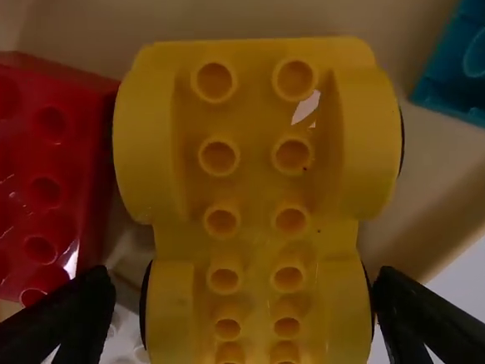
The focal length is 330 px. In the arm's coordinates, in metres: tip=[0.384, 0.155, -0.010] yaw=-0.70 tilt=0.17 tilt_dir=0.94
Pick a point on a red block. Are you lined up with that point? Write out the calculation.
Red block: at (38, 177)
Where the gripper would land: (242, 285)
Offset right in the image ≈ -0.047 m
Offset up in the image ≈ 0.037 m
Image right, in the arm's axes = (cos(yaw), sin(yaw)) = (cos(-0.70), sin(-0.70)) = (0.765, -0.644)
Image up, in the arm's axes = (-sin(yaw), cos(yaw)) = (0.644, 0.765)
Move = offset right × image right + offset up × image up = -0.047 × (0.765, -0.644) + 0.037 × (0.644, 0.765) = (-0.012, 0.059) m
New position = tip + move = (0.384, 0.155) + (-0.012, 0.059) = (0.372, 0.214) m
Length of the move = √((-0.012)² + 0.059²) = 0.060 m
Lined up (within 0.02 m)? 0.060 ≥ 0.02, so no
